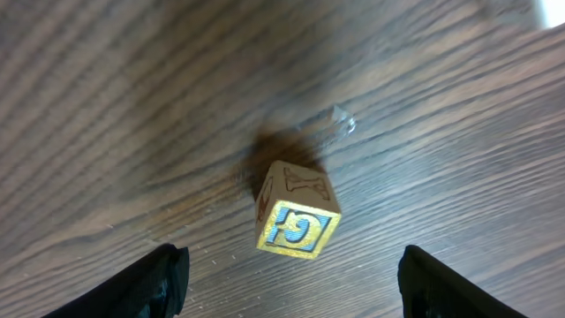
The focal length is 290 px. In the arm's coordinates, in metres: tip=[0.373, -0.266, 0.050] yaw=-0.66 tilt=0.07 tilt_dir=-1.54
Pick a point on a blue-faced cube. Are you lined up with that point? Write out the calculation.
Blue-faced cube: pixel (297, 207)
Going straight down, the gripper lands at: (279, 214)
Gap right in the picture: about 0.008 m
Gap up in the picture: about 0.003 m
Picture right, in the arm's axes = (cos(yaw), sin(yaw)) = (cos(-0.66), sin(-0.66)) = (0.790, -0.613)
Picture up, in the arm's axes = (-sin(yaw), cos(yaw)) = (0.613, 0.790)
Move = gap right * picture right + gap up * picture up = 0.008 * (0.790, -0.613) + 0.003 * (0.613, 0.790) = (0.008, -0.003) m
Target = tip + move = (0.373, -0.266) + (0.008, -0.003) = (0.381, -0.269) m
Length of the move = sqrt(0.008^2 + (-0.003)^2) = 0.009 m
Lined up (within 0.02 m)? 0.009 < 0.02, so yes
